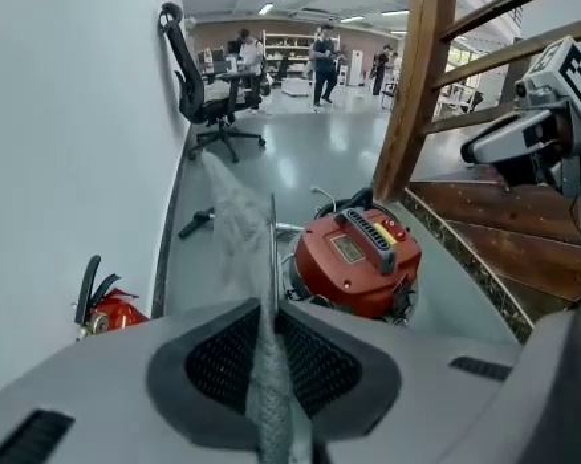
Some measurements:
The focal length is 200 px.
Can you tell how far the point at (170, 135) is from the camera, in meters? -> 1.077 m.
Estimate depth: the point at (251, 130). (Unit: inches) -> 76.7 in.
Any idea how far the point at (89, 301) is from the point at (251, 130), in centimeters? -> 211.5 cm.
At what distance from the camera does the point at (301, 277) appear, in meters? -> 0.388 m.
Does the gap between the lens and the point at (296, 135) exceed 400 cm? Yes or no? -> No.
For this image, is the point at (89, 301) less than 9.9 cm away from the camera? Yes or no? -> No.
